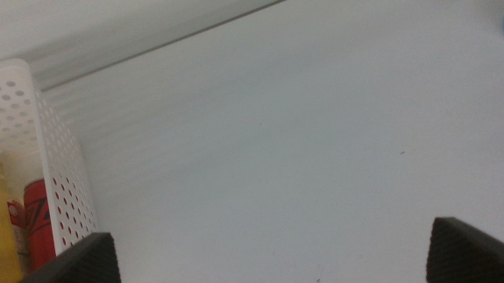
### Suppose a robot must pull the red can @ (x=39, y=222), not push it, so it ends up further off-centre in the image. Which side of the red can @ (x=39, y=222) should the gripper hold, left or right?
left

### Which side edge of the image, left or right, would the red can @ (x=39, y=222) reach if pushed sideways along the longest route out?
right

